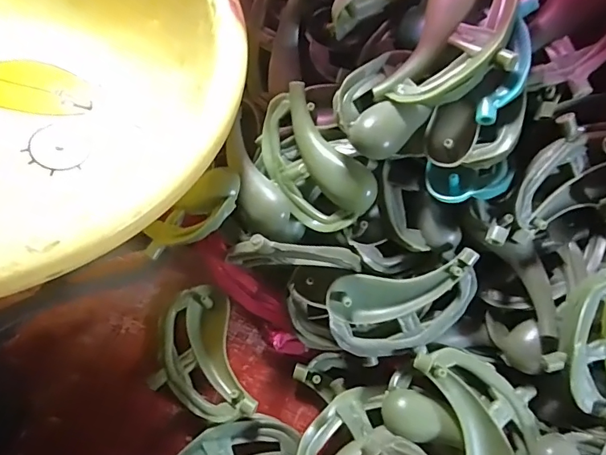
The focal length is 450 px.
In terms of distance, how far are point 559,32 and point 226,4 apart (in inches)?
5.60

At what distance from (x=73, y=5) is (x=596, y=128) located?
284 millimetres

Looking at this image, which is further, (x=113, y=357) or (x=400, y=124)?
(x=113, y=357)

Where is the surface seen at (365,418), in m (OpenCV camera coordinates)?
(0.028, 0.084, 0.201)

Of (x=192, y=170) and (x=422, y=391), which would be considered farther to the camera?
(x=422, y=391)

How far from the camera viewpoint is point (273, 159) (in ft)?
0.690

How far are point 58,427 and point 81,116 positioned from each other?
0.525 ft

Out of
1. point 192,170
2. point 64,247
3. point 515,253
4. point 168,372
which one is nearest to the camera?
point 64,247

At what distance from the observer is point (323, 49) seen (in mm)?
212

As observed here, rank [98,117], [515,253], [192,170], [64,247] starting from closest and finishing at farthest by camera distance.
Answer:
[64,247] → [192,170] → [515,253] → [98,117]

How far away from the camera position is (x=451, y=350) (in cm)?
20.0

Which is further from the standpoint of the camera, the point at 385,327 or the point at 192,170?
the point at 385,327

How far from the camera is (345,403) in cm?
20.3

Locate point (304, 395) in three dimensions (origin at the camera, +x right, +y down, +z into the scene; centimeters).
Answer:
(0.1, 8.2, 22.2)

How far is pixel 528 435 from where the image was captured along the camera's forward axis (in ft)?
0.618

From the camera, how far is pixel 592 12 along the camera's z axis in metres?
0.182

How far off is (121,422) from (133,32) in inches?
8.41

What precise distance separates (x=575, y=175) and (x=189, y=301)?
185 millimetres

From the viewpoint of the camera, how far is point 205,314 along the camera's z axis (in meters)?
0.232

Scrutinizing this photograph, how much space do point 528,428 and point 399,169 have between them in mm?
123

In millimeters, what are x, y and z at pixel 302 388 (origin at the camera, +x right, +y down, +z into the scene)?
(0, 79, 223)

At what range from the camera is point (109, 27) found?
27.0 cm

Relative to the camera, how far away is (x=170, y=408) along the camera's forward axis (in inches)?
8.62
